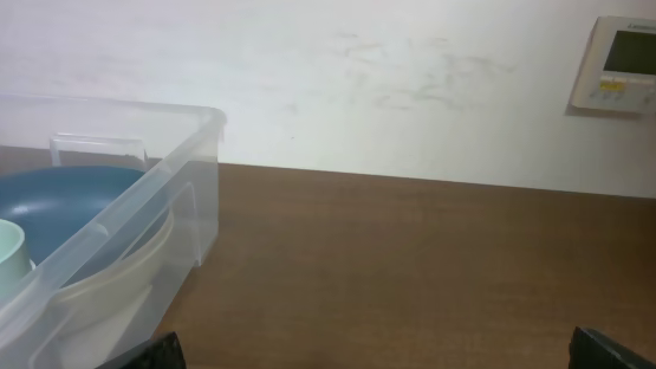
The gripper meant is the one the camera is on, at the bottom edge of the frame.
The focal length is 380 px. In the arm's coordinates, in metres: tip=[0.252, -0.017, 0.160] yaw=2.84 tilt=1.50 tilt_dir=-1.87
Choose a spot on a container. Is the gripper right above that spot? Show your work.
Container: at (72, 318)
Going straight down, the gripper lands: below the picture
Offset right in the picture: about -0.139 m
Offset up in the picture: about 0.069 m
Picture right, in the arm's axes = (cos(yaw), sin(yaw)) = (cos(2.84), sin(2.84)) = (-0.955, 0.297)
Picture up, in the arm's axes = (-sin(yaw), cos(yaw)) = (-0.297, -0.955)
Move = offset right * picture right + offset up * picture up = -0.139 * (-0.955, 0.297) + 0.069 * (-0.297, -0.955) = (0.112, -0.107) m
Target = tip + move = (0.252, -0.017) + (0.112, -0.107) = (0.364, -0.124) m
Length of the move = sqrt(0.112^2 + (-0.107)^2) = 0.155 m
Lined up (within 0.02 m)? 0.155 >= 0.02, so no
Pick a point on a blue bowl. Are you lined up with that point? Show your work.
Blue bowl: at (49, 200)
Going straight down, the gripper lands: below the picture
Offset right in the picture: about -0.309 m
Offset up in the picture: about 0.265 m
Picture right, in the arm's axes = (cos(yaw), sin(yaw)) = (cos(2.84), sin(2.84)) = (-0.955, 0.297)
Picture up, in the arm's axes = (-sin(yaw), cos(yaw)) = (-0.297, -0.955)
Move = offset right * picture right + offset up * picture up = -0.309 * (-0.955, 0.297) + 0.265 * (-0.297, -0.955) = (0.216, -0.345) m
Target = tip + move = (0.252, -0.017) + (0.216, -0.345) = (0.468, -0.362) m
Length of the move = sqrt(0.216^2 + (-0.345)^2) = 0.407 m
Lined up (within 0.02 m)? 0.407 >= 0.02, so no
